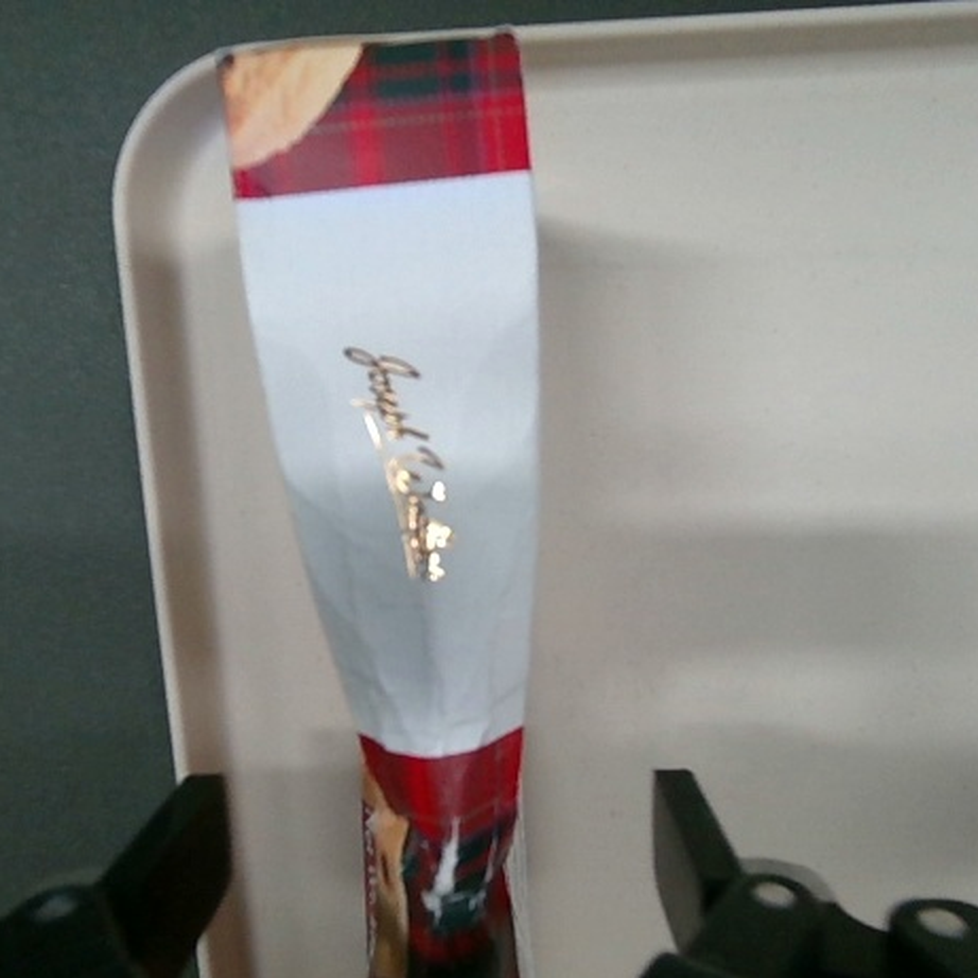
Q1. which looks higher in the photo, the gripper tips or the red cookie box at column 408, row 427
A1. The red cookie box at column 408, row 427.

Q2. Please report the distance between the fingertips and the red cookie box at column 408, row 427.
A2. 8.8 centimetres.

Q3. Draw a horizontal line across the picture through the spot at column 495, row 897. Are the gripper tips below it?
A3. No.

